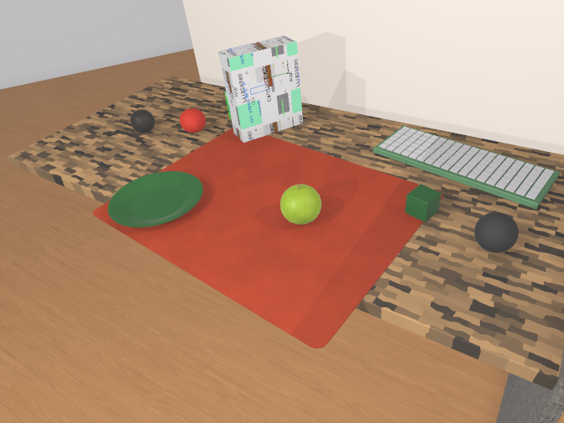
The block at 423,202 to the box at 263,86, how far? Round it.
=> 48 cm
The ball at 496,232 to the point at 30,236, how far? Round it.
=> 207 cm
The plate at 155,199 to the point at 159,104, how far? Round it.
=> 50 cm
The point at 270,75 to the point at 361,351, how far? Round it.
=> 92 cm
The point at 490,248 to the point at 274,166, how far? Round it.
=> 48 cm
